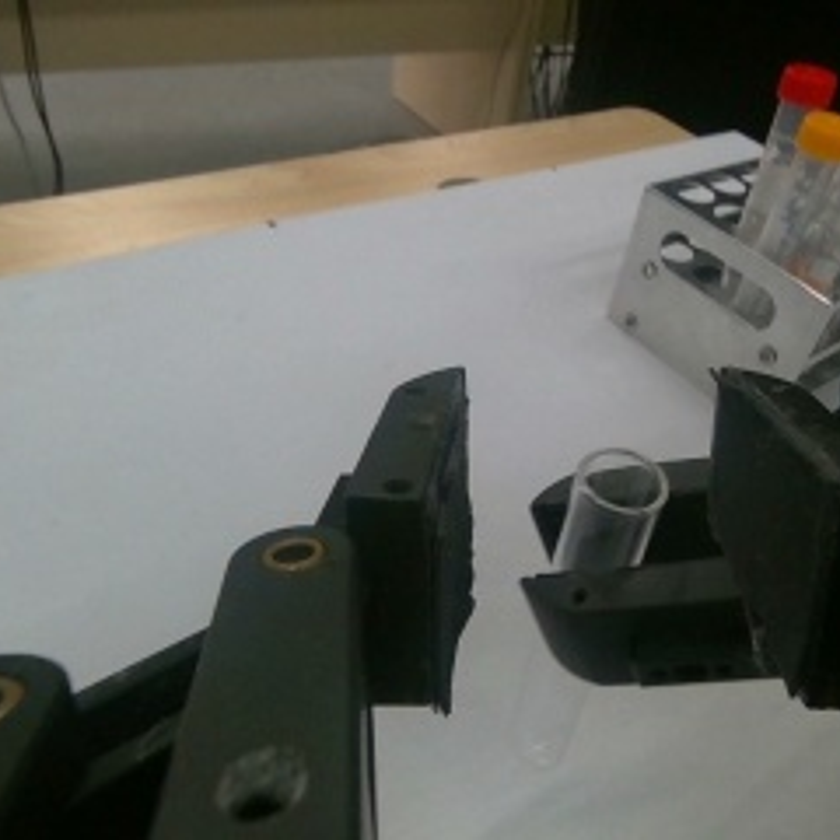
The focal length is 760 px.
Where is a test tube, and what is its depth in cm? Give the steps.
Position in the image: (831, 131)
Edge pixels: (771, 257), (837, 117)
Apparent size = √((837 - 771)² + (257 - 117)²) = 155 px
True size ≈ 5.7 cm
Distance = focal length × true size / apparent size = 760 × 5.7 / 155 = 27.9 cm
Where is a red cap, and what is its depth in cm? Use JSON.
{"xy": [806, 89], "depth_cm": 30.0}
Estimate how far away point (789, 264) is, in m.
0.309
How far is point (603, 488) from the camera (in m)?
0.137
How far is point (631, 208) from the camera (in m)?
0.485
